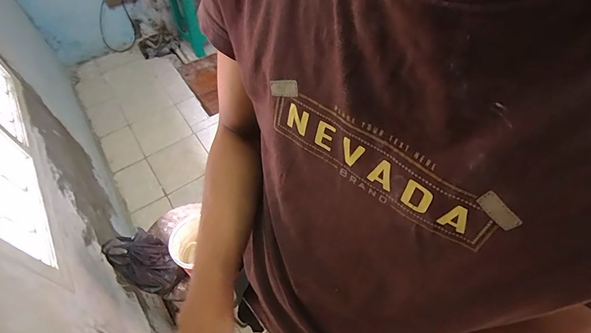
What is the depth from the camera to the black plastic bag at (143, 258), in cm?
103.1
